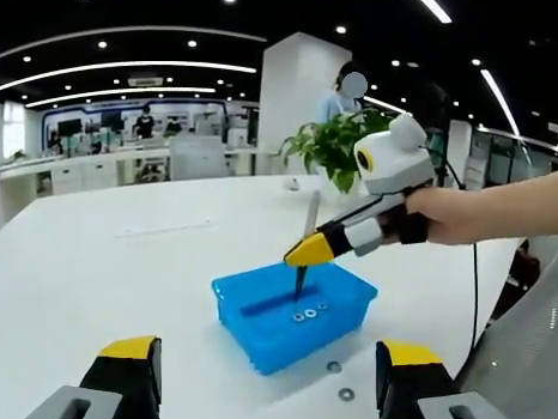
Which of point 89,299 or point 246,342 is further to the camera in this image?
point 89,299

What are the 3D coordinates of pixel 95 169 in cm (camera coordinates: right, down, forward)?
(-185.6, -42.9, 205.5)

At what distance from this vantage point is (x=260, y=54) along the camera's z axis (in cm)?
418.8

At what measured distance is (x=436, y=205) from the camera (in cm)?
21.1

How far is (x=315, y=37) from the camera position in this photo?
294.5cm

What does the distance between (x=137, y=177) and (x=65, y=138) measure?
2289mm

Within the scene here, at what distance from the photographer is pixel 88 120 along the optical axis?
3.998 m

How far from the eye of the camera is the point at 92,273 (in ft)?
1.103

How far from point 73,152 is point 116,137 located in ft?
3.510

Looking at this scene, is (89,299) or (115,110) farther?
(115,110)

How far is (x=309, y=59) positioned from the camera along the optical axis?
299.0 centimetres

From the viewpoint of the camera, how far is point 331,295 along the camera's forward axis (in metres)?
0.340

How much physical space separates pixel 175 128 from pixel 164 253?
5.012 m

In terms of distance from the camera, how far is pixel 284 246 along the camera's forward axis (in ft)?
1.700

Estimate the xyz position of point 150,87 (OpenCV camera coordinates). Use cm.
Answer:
(-265.5, -257.2, 435.6)

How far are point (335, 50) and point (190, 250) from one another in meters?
3.716

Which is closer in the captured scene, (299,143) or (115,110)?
(299,143)

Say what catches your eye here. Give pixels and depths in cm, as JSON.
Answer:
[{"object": "tweezers", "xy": [299, 283], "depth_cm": 26.0}, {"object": "potted plant", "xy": [335, 147], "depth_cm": 73.6}, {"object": "white table", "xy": [91, 280], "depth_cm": 31.7}, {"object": "blue container", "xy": [281, 321], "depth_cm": 29.3}]
